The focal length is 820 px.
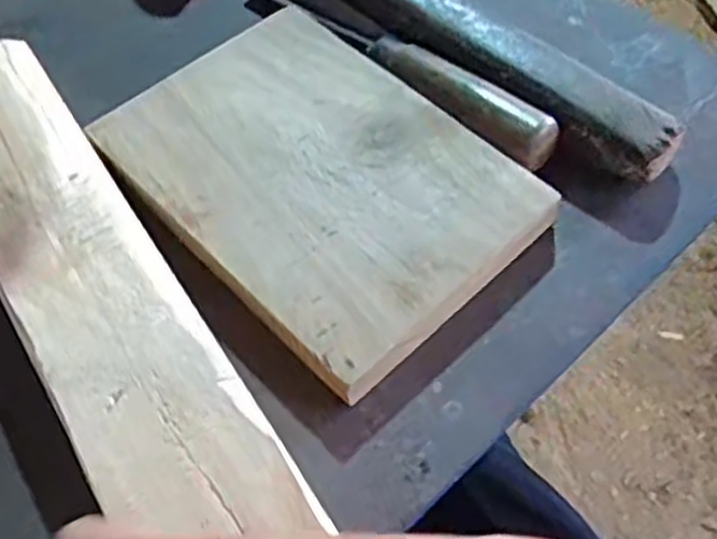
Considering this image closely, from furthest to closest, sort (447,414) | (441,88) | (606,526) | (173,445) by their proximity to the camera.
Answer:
(606,526) > (441,88) > (447,414) > (173,445)

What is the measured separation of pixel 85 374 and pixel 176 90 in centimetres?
17.5

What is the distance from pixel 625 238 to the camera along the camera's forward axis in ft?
1.345

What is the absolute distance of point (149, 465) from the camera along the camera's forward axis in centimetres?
32.3

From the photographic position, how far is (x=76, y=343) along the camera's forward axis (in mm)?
352

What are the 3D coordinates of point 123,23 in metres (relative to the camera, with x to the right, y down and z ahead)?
(-0.147, -0.154, 0.506)

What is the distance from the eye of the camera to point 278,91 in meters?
0.441

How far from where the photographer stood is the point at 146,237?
0.396 meters

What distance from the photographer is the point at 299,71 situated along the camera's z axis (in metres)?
0.448

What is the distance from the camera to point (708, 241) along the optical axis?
130.3cm

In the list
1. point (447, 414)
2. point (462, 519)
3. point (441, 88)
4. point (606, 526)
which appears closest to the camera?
point (447, 414)

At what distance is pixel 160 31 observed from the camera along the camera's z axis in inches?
19.76

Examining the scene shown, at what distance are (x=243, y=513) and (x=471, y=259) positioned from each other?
15.3cm

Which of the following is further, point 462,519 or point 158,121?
point 462,519

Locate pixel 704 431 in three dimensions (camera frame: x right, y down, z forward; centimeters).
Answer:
(47.7, 22.4, 113.6)

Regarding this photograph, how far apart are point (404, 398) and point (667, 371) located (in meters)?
0.924

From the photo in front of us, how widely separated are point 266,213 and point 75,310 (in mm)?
100

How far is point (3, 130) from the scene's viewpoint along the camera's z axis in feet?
1.362

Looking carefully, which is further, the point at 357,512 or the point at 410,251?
the point at 410,251

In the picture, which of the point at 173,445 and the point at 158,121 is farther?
the point at 158,121

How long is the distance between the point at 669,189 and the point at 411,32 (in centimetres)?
16.5

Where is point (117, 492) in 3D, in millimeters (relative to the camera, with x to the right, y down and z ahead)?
(-93, 86, 317)

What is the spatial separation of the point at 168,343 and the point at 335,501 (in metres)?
0.098
